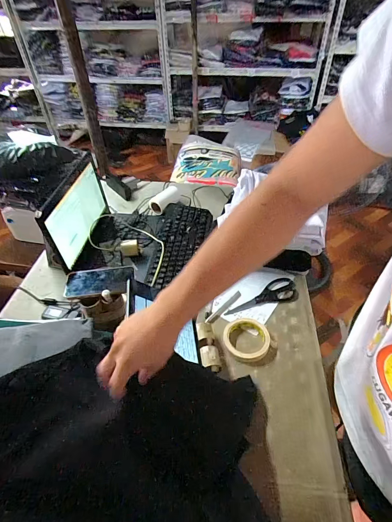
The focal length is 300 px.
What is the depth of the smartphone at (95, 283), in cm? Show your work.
Opposite edges: (65, 286), (133, 278)
Real size across the line of sight ≈ 14.7 cm
Apparent size = √((133 - 65)² + (286 - 278)²) = 68 px
Distance from the camera = focal length · real size / apparent size = 300 · 14.7 / 68 = 64.9 cm
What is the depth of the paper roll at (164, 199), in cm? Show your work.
Opposite edges: (151, 209), (178, 189)
Real size across the line of sight ≈ 11.5 cm
Apparent size = √((178 - 151)² + (209 - 189)²) = 34 px
Distance from the camera = focal length · real size / apparent size = 300 · 11.5 / 34 = 101.5 cm
